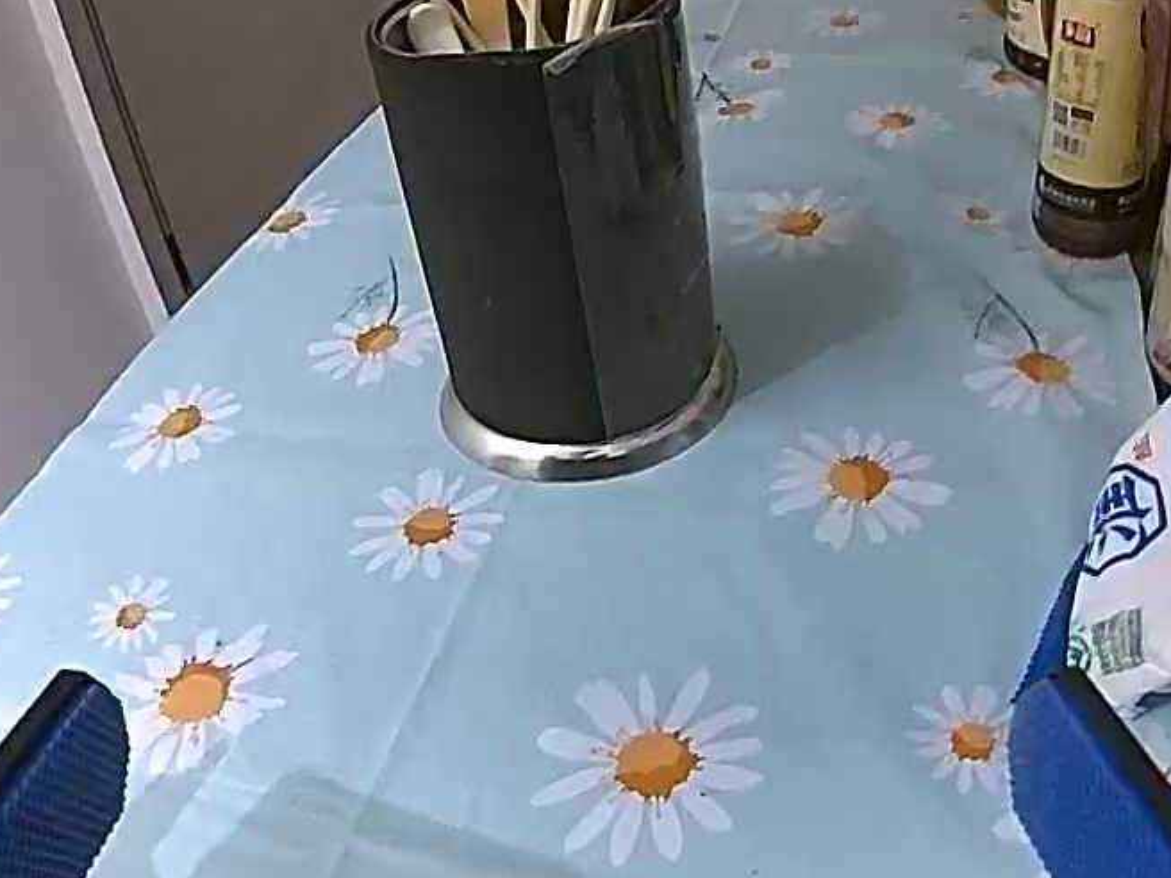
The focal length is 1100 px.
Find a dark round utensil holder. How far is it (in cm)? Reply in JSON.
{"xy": [548, 175], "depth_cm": 33.7}
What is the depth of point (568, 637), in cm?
34.2
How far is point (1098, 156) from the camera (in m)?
0.43
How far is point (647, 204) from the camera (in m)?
0.36
